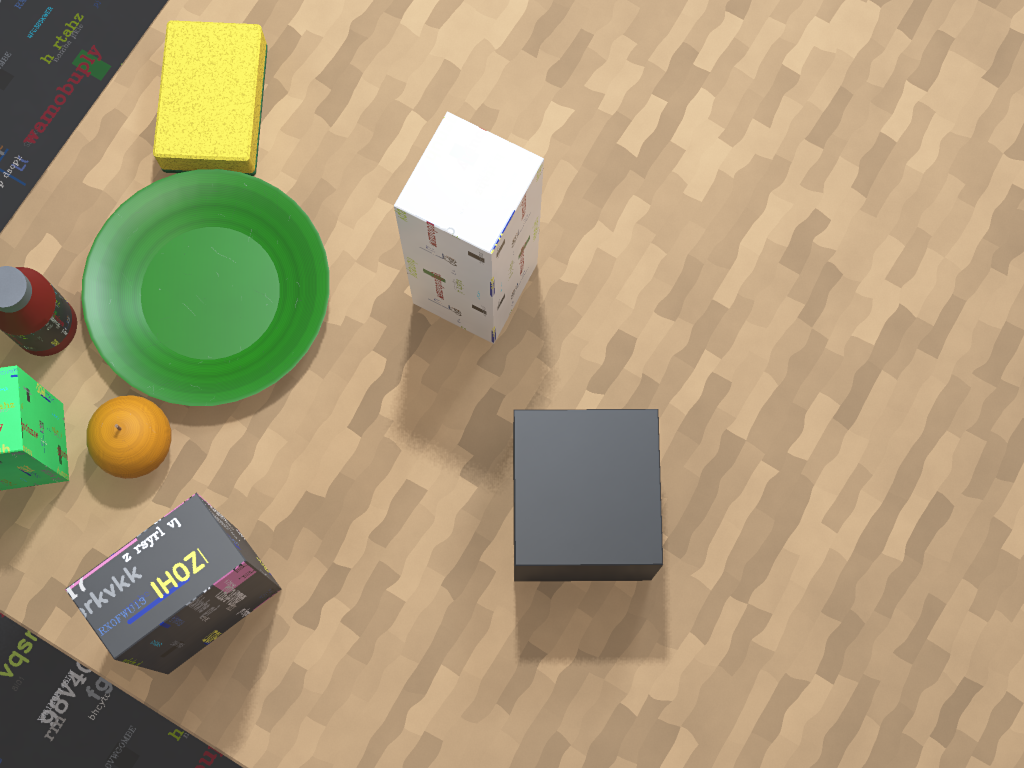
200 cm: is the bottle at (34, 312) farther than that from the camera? No.
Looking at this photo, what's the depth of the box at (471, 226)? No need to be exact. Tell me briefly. Around 98 cm.
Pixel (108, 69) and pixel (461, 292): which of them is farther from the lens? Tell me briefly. Probably pixel (108, 69).
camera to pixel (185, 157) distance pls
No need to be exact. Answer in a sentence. I'd say 118 cm.
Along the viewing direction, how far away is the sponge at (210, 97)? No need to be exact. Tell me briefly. Around 119 cm.
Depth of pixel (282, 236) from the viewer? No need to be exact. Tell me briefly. Depth: 119 cm.
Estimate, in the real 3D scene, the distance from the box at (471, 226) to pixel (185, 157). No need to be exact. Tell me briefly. Looks like 31 cm.
